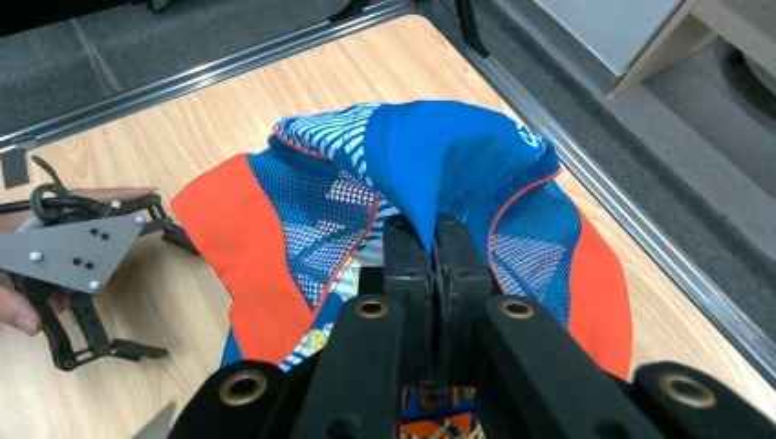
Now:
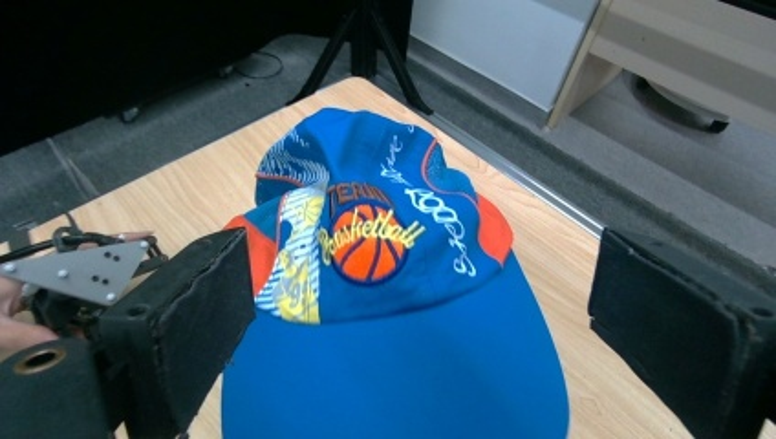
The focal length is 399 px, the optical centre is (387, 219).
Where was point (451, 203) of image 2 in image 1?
hidden
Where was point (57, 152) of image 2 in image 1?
[81, 35]
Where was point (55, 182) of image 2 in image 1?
[77, 68]
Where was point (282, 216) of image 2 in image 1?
moved
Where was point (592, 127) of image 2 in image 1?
[662, 101]
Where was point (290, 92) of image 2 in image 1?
[335, 4]
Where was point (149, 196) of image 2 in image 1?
[160, 131]
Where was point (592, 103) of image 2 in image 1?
[670, 72]
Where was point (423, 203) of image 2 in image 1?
hidden
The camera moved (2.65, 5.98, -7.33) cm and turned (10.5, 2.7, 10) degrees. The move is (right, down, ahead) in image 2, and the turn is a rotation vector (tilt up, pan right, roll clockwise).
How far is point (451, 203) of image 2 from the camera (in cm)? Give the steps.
Match in image 1: hidden, so can't triangulate
Estimated depth: about 18.8 cm
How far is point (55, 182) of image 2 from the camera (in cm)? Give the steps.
Match in image 1: (77, 68)
Lens distortion: small
With the camera's turn undone = (77, 68) rotated by (-10.5, -2.7, -10) degrees = (43, 199)
Shift in y = 199 - 182 = 17 px
Pixels from centre = 199 - 219 = -20 px
Depth = (focal length * move down - pixels from centre * move ahead) / shift = (399 * 5.98 - (-20) * (-7.33)) / 17 = (2386.02 - 146.6) / 17 = 2239.42 / 17 = 131.7 cm
